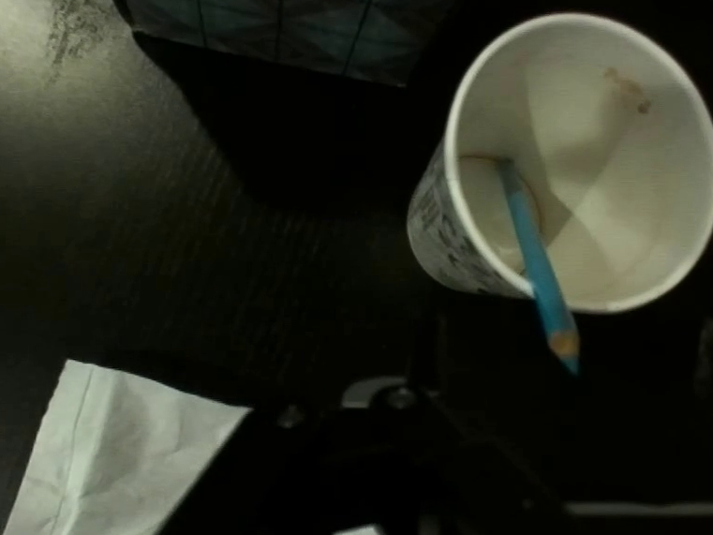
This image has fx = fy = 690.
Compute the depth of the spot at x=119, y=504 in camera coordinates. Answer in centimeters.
About 25.7 centimeters.
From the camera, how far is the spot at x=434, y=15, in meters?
About 0.236 meters.
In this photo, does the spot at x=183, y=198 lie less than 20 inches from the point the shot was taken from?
Yes.
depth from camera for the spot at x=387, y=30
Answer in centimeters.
About 25.1 centimeters.
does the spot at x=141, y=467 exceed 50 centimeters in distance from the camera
No.
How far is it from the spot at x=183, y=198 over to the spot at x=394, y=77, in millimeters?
About 100 millimeters.
